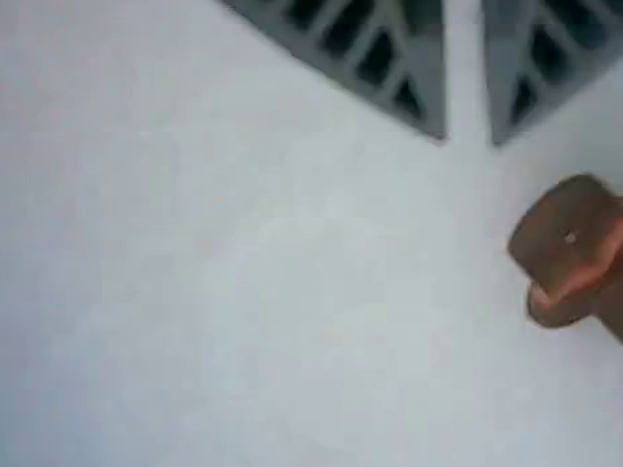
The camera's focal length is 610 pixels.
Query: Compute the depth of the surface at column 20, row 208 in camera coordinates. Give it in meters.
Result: 0.165 m
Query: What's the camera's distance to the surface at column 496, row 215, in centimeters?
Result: 18.3 cm
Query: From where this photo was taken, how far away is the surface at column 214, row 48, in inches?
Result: 7.4 in
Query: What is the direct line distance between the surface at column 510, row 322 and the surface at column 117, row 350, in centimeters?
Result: 10.7 cm
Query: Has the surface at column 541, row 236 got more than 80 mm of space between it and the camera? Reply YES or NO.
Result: YES
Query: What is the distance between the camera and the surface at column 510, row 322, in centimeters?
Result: 17.3 cm
